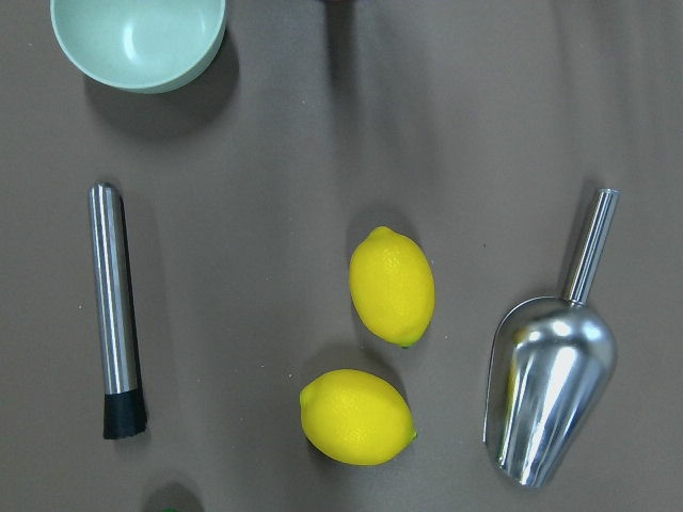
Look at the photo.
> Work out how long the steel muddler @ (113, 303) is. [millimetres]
203
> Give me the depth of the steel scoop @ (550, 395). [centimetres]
38.3
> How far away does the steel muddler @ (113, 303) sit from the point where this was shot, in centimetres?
40.0
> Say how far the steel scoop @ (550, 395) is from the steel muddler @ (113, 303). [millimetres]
354
